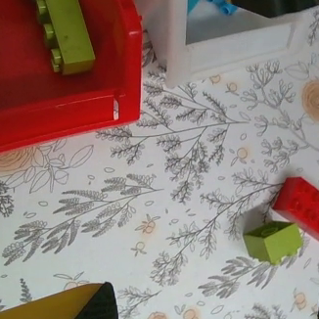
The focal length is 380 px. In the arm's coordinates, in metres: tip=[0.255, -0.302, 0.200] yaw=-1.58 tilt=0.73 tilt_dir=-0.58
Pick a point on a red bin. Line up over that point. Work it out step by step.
Red bin: at (31, 122)
Going straight down, the gripper lands at: (98, 247)
Error right in the image ≈ -0.045 m
Error up in the image ≈ 0.074 m
Image right, in the arm's axes = (cos(yaw), sin(yaw)) = (cos(-1.58), sin(-1.58)) = (-0.009, -1.000)
Image up, in the arm's axes = (-sin(yaw), cos(yaw)) = (1.000, -0.009)
Move = error right × image right + error up × image up = -0.045 × (-0.009, -1.000) + 0.074 × (1.000, -0.009) = (0.074, 0.044) m
New position = tip + move = (0.255, -0.302) + (0.074, 0.044) = (0.329, -0.258) m
Length of the move = √(0.074² + 0.044²) = 0.086 m
Lined up before the move (within 0.02 m)? 0.086 ≥ 0.02, so no
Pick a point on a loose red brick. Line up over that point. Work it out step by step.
Loose red brick: at (312, 210)
Going straight down, the gripper lands at: (98, 247)
Error right in the image ≈ 0.166 m
Error up in the image ≈ 0.024 m
Image right, in the arm's axes = (cos(yaw), sin(yaw)) = (cos(-1.58), sin(-1.58)) = (-0.009, -1.000)
Image up, in the arm's axes = (-sin(yaw), cos(yaw)) = (1.000, -0.009)
Move = error right × image right + error up × image up = 0.166 × (-0.009, -1.000) + 0.024 × (1.000, -0.009) = (0.023, -0.166) m
New position = tip + move = (0.255, -0.302) + (0.023, -0.166) = (0.278, -0.468) m
Length of the move = √(0.023² + (-0.166)²) = 0.168 m
Lined up before the move (within 0.02 m)? 0.168 ≥ 0.02, so no
